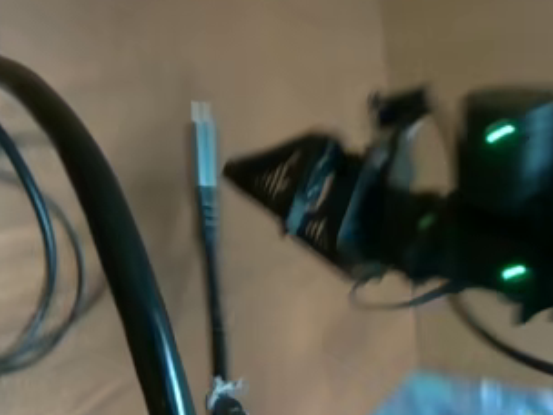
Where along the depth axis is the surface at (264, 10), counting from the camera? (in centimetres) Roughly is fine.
75 centimetres
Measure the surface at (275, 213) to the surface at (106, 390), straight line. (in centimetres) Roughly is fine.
26 centimetres
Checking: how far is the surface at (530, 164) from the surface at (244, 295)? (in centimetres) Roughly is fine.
42 centimetres
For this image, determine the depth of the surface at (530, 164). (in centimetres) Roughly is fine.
34 centimetres
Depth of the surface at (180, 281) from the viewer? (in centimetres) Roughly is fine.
61 centimetres
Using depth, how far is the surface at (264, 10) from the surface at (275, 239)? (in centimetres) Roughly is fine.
29 centimetres
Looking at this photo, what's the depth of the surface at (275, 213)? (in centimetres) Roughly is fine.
39 centimetres
